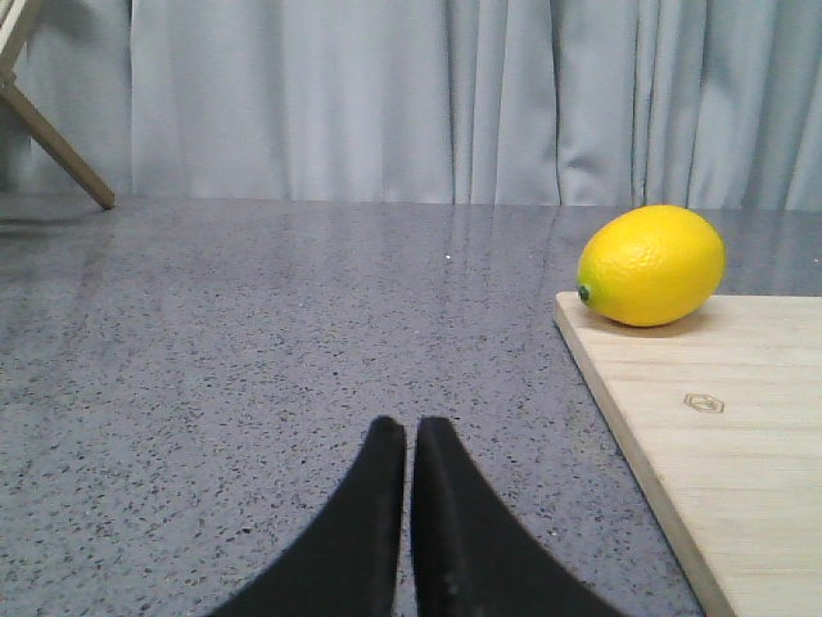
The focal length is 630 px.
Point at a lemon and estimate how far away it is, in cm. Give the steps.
Location: (649, 265)
Edges: (579, 266), (726, 266)
Size in pixels = 726 - 579 = 147 px
Physical size ≈ 7.9 cm
Depth = focal length * physical size / size in pixels = 630 * 7.9 / 147 = 33.9 cm
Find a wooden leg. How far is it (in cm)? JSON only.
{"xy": [52, 143], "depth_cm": 57.1}
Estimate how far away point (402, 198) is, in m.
0.729
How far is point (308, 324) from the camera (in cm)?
40.7
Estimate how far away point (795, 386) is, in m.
0.304
